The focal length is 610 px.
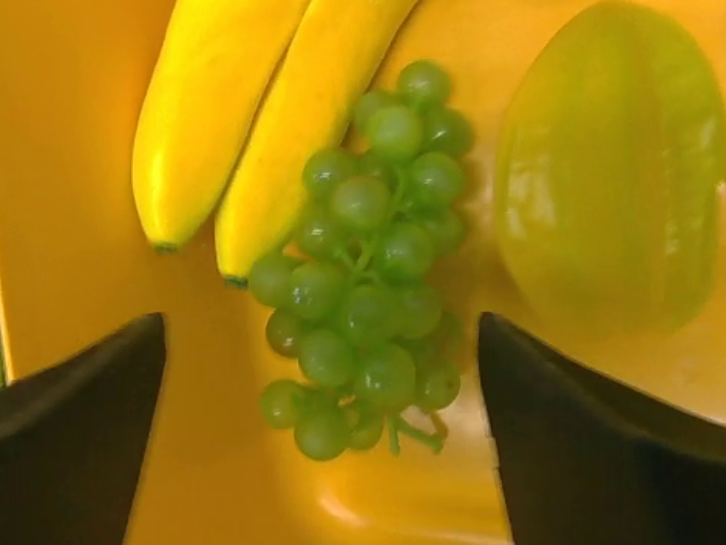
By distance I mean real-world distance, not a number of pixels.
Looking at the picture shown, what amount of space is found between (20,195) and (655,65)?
172mm

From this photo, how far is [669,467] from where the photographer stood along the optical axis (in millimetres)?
70

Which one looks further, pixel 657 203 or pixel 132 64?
pixel 132 64

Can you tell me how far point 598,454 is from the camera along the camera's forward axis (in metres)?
0.087

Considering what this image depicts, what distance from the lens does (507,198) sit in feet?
0.587

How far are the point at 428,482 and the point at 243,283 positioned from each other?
4.46 inches

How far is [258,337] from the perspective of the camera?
248 millimetres

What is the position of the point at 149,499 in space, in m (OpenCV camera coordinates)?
(-0.068, 0.072, 0.191)

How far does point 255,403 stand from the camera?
24.5 centimetres

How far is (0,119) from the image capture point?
5.91 inches

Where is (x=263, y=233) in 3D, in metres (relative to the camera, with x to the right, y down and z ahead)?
(-0.031, -0.012, 0.185)

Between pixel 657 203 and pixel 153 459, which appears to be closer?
pixel 657 203

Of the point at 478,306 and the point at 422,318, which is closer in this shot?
the point at 422,318

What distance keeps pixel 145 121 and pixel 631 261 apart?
14.4 cm

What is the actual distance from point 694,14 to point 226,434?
8.31 inches

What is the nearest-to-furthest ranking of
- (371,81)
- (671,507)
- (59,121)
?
(671,507)
(59,121)
(371,81)

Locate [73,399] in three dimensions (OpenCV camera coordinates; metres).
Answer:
(-0.046, 0.020, 0.094)

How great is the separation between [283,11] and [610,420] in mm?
140

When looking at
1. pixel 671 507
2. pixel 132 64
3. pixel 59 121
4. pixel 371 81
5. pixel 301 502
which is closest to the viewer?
pixel 671 507

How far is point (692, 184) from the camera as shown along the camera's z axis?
0.531 feet

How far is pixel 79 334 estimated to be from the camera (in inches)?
6.71

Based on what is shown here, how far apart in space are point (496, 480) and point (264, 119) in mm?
157

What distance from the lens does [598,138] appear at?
16.8 centimetres
